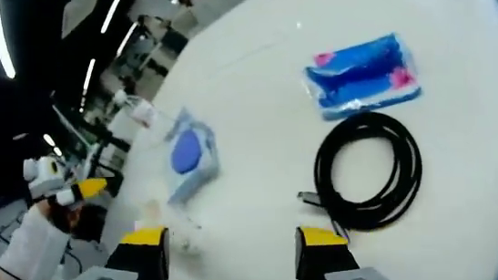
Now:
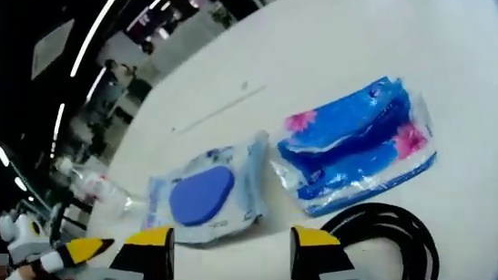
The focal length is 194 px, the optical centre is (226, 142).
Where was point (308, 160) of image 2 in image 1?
[327, 80]
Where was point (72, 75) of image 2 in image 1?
[102, 31]
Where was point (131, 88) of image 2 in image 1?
[165, 40]
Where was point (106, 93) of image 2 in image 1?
[138, 47]
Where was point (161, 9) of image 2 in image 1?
out of view
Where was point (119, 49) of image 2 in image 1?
[152, 4]
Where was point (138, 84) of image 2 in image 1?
[173, 37]
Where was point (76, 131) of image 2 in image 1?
[107, 84]
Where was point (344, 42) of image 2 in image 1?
[365, 8]
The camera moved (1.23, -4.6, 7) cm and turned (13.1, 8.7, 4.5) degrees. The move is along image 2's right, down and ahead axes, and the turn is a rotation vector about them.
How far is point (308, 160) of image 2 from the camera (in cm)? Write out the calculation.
Same point in image 1: (327, 80)
Lens distortion: too large to triangulate
Depth ~ 15.0 cm
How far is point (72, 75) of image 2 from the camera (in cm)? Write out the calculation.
Same point in image 1: (102, 31)
Lens distortion: too large to triangulate
Depth ~ 350.5 cm
